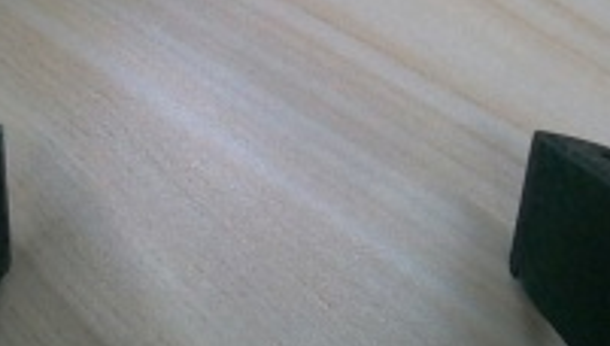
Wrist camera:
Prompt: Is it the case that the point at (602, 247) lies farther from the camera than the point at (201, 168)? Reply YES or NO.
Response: NO

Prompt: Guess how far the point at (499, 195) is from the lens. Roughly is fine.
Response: approx. 117 millimetres

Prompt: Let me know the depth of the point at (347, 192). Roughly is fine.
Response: approx. 113 millimetres

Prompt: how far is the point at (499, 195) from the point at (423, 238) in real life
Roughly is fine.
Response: approx. 16 millimetres

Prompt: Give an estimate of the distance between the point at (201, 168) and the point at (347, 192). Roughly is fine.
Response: approx. 25 millimetres

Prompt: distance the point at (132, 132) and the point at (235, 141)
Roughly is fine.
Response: approx. 18 millimetres

